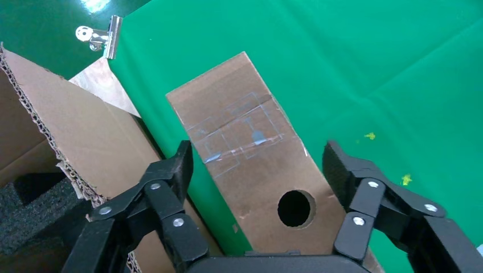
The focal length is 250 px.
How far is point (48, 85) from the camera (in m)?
0.207
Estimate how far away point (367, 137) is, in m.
0.378
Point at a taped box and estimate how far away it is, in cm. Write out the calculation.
Location: (222, 127)
Endpoints: (220, 190), (302, 142)
Span in pixels = √((302 - 220)² + (190 - 142)²) = 95 px
Physical span ≈ 5.4 cm
Depth = focal length · physical span / span in pixels = 250 · 5.4 / 95 = 14.2 cm
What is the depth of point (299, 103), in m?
0.379
